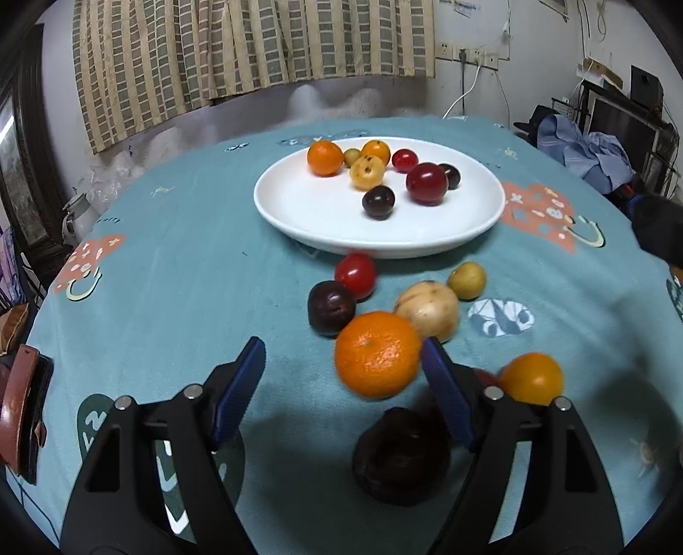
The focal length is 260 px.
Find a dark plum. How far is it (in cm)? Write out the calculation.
Pixel: (331, 308)
Edges: (310, 326), (347, 288)
Apparent span = √((347 − 310)² + (326 − 288)²) = 53 px
True span ≈ 3.1 cm
Depth = focal length × true span ÷ apparent span = 260 × 3.1 ÷ 53 = 15.2 cm
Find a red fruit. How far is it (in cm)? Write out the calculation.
Pixel: (355, 276)
Edges: (342, 259), (373, 289)
Apparent span = √((373 − 342)² + (289 − 259)²) = 43 px
True span ≈ 2.8 cm
Depth = focal length × true span ÷ apparent span = 260 × 2.8 ÷ 43 = 16.9 cm
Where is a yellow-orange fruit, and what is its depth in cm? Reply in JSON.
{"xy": [532, 378], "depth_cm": 9.4}
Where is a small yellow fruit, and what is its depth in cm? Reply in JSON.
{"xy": [468, 280], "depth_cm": 16.0}
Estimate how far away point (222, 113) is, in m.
0.819
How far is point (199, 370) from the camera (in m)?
0.143
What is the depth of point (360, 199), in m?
0.266
